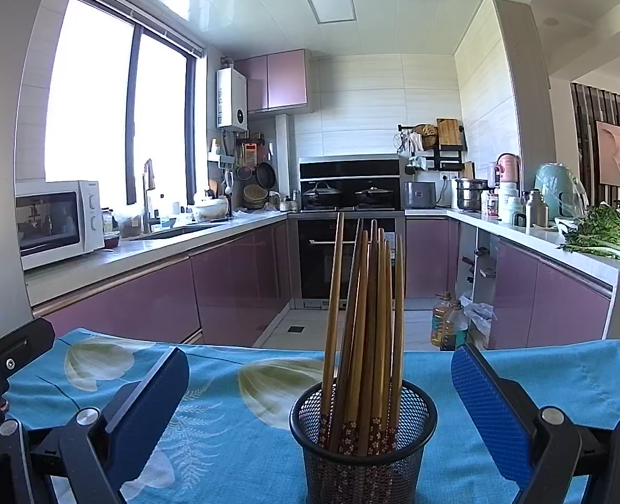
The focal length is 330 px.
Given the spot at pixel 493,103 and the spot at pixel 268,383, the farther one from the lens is the spot at pixel 493,103.
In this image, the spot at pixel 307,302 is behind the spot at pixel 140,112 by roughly 85 centimeters.
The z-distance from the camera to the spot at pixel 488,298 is 154 centimeters.
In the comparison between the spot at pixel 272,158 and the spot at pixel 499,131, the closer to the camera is the spot at pixel 499,131.
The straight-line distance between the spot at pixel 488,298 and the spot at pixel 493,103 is 129 centimeters.
